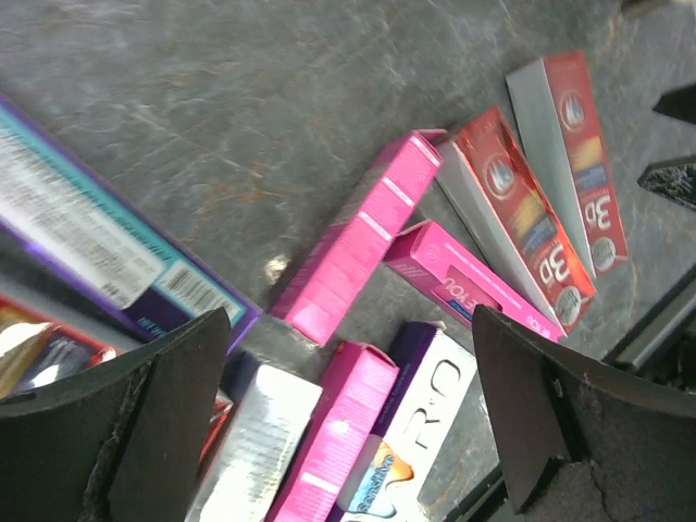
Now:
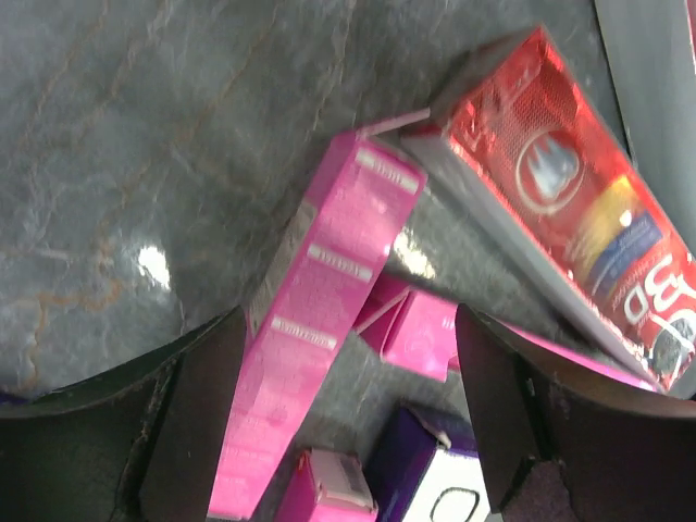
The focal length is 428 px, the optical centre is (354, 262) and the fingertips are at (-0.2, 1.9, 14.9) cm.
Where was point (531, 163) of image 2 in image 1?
[491, 169]
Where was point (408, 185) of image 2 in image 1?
[435, 161]
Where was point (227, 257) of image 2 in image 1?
[321, 193]
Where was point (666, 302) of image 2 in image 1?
[562, 276]
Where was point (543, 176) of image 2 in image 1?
[497, 178]
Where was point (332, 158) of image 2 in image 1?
[390, 148]
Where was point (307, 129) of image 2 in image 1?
[374, 135]
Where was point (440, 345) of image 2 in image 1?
[443, 256]
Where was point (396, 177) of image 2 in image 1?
[430, 155]
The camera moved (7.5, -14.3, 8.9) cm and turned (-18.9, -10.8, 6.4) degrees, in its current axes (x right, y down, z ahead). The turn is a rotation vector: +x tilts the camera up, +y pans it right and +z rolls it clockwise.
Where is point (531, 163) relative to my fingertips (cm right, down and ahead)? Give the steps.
Same point in image 1: (491, 169)
Lens distortion: small
With the camera's turn undone = (491, 169) rotated by (18.9, 10.8, -6.4) degrees = (594, -39)
Shift in y = -39 - 163 = -202 px
Pixels from centre = -39 - 262 = -301 px
Depth = (focal length * move down - pixels from centre * move ahead) / shift = (428 * (-14.3) - (-301) * 8.9) / (-202) = (-6120.4 - (-2678.9)) / (-202) = -3441.5 / (-202) = 17.0 cm
Right of the camera = (x - centre x) * depth / focal length = (531 - 354) * 17.0 / 428 = 7.0 cm
Down from the camera = (y - centre y) * depth / focal length = (163 - 262) * 17.0 / 428 = -3.9 cm
Offset = (right, down, depth) - fingertips = (7.0, -3.9, 17.0) - (-0.2, 1.9, 14.9) = (7.2, -5.8, 2.1) cm
Would closing now pinch that exact spot? no
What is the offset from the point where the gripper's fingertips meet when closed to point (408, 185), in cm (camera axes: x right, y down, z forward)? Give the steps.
Same point in image 1: (435, 161)
Lens distortion: small
With the camera's turn undone = (435, 161) rotated by (18.9, 10.8, -6.4) degrees = (520, -36)
Shift in y = -36 - 185 = -221 px
Pixels from centre = -36 - 262 = -298 px
Depth = (focal length * move down - pixels from centre * move ahead) / shift = (428 * (-14.3) - (-298) * 8.9) / (-221) = (-6120.4 - (-2652.2)) / (-221) = -3468.2 / (-221) = 15.7 cm
Right of the camera = (x - centre x) * depth / focal length = (408 - 354) * 15.7 / 428 = 2.0 cm
Down from the camera = (y - centre y) * depth / focal length = (185 - 262) * 15.7 / 428 = -2.8 cm
Offset = (right, down, depth) - fingertips = (2.0, -2.8, 15.7) - (-0.2, 1.9, 14.9) = (2.2, -4.7, 0.8) cm
Would closing now pinch that exact spot? no
